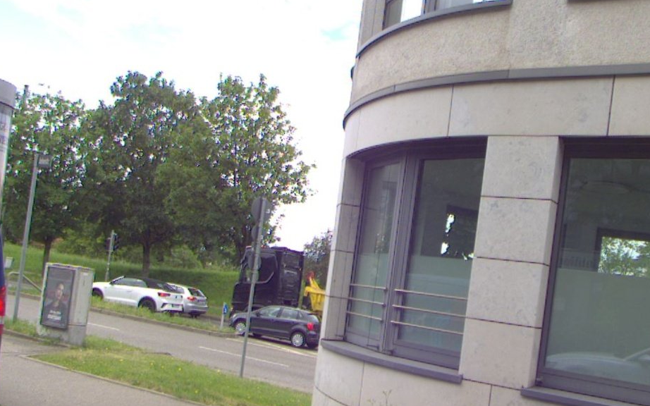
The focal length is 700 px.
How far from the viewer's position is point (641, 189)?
26.3 feet

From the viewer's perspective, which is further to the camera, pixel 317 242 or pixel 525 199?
pixel 317 242

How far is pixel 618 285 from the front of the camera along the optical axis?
5.32 meters

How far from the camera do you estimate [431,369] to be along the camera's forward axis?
5953 millimetres

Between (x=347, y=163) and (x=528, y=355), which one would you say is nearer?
(x=528, y=355)

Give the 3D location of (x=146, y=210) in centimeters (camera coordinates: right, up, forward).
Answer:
(-1025, -51, 4114)

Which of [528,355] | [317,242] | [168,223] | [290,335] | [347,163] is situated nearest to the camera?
[528,355]

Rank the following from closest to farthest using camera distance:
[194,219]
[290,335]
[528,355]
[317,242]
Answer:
[528,355], [290,335], [194,219], [317,242]

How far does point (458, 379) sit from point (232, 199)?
2784cm

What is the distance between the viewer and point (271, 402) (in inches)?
396

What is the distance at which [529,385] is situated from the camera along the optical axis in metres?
5.37

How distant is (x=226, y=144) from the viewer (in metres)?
33.2

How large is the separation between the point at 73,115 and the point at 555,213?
38267 millimetres

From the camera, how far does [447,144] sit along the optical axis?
6.46m

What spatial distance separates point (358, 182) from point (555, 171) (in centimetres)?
268

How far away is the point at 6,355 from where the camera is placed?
5.05m

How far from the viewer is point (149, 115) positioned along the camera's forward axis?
47268mm

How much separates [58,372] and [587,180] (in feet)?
21.7

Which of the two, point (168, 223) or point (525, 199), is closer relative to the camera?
point (525, 199)

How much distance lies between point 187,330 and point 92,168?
21.1 meters

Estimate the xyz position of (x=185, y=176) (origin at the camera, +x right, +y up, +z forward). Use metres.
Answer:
(-6.34, 1.10, 32.89)

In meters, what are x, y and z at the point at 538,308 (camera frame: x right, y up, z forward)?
(1.72, -0.81, 5.44)

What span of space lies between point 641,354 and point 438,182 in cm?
470
